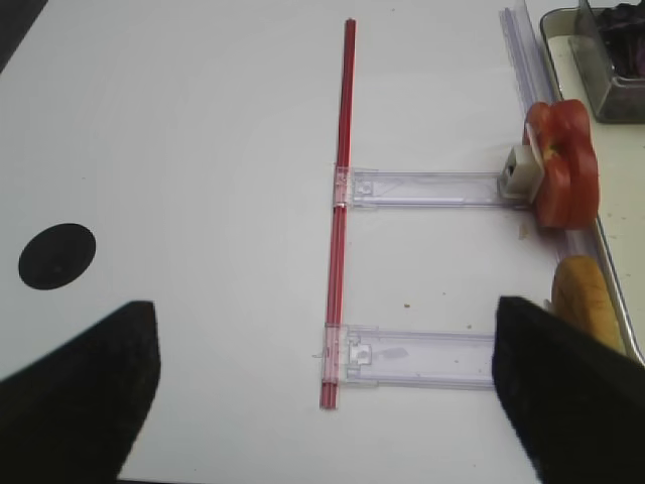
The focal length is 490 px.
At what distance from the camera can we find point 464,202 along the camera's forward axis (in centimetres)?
39.5

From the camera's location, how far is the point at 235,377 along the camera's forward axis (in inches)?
13.04

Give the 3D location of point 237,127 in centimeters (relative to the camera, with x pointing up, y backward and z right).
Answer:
(8.5, -45.9, -8.0)

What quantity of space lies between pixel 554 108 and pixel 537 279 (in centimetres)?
12.2

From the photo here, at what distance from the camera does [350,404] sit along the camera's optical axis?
31.6 cm

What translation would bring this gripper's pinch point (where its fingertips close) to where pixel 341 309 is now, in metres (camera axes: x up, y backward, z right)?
(-0.036, -0.232, 0.012)

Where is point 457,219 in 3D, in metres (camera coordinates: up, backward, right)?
(0.000, -0.386, 0.104)

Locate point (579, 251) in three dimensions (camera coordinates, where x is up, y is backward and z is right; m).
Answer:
(-0.024, -0.363, 0.187)

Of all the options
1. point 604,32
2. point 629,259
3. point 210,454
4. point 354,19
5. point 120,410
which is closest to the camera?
point 120,410

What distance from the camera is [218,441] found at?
12.23 inches

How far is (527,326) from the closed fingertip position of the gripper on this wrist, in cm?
4.5

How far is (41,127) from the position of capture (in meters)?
0.478

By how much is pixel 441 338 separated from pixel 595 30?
0.301 metres

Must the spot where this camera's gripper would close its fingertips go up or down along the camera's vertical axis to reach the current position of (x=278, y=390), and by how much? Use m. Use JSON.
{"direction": "down", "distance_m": 0.085}

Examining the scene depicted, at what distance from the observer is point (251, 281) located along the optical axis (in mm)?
369

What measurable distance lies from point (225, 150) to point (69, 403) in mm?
375

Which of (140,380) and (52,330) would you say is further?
(52,330)

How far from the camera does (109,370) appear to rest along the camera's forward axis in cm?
9.8

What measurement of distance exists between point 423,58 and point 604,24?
157mm

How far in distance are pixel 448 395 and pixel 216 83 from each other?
359 millimetres

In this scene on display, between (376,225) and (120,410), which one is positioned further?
(376,225)

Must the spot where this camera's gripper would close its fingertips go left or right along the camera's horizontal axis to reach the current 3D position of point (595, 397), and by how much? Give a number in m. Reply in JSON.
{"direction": "right", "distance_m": 0.043}

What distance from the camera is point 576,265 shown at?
0.273 m

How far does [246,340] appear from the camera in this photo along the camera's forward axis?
0.345m

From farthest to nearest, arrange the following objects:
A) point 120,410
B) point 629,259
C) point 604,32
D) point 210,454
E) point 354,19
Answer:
1. point 354,19
2. point 604,32
3. point 629,259
4. point 210,454
5. point 120,410

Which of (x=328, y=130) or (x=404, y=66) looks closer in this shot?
(x=328, y=130)
